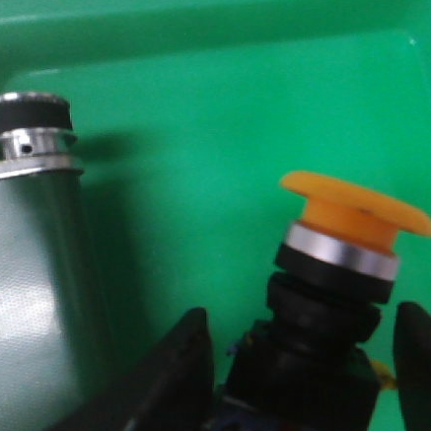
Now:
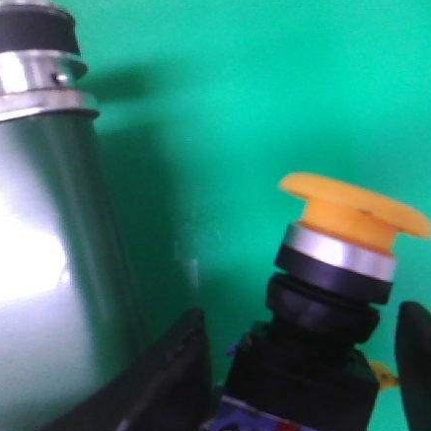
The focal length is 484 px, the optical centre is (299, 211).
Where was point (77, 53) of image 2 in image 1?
[70, 129]
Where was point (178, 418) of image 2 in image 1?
on the gripper
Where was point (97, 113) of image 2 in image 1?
[82, 172]
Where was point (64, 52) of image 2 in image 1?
[61, 129]
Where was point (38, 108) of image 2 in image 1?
[40, 168]
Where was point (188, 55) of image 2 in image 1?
[154, 128]
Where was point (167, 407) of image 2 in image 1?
on the gripper
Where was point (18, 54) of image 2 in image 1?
[28, 130]
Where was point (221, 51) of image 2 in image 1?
[180, 125]
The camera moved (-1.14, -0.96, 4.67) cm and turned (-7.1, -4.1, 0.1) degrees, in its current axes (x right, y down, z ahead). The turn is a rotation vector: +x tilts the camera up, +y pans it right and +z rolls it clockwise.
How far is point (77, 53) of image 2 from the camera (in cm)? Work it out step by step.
Match in image 1: (70, 129)
Lens distortion: small
Without the rotation = (70, 129) rotated by (7.1, 4.1, -0.1) degrees = (105, 70)
Parallax in x = 105 - 77 = 28 px
Pixels from centre = 105 - 299 = -194 px
Depth = (focal length * move right - pixels from centre * move ahead) / parallax = (484 * (-1.14) - (-194) * 4.67) / 28 = (-551.76 - (-905.98)) / 28 = 354.22 / 28 = 12.7 cm
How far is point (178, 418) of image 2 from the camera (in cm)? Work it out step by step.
Match in image 1: it moves with the camera, so can't triangulate
Depth by eye: about 8.9 cm
